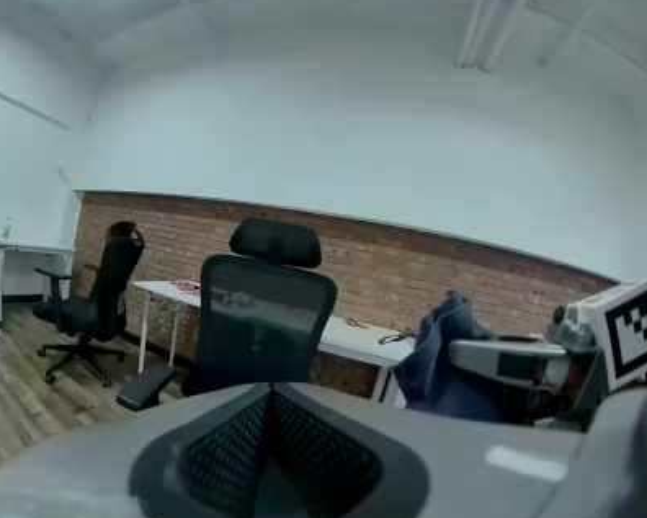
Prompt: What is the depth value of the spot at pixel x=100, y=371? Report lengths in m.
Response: 1.07 m.

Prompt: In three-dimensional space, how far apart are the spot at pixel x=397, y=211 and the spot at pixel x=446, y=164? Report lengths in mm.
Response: 457 mm.

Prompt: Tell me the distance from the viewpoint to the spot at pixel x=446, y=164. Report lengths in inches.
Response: 60 in.

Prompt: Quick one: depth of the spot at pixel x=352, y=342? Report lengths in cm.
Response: 113 cm.

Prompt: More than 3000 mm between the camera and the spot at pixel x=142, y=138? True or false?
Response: False.

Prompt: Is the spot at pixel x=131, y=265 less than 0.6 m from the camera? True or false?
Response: False.

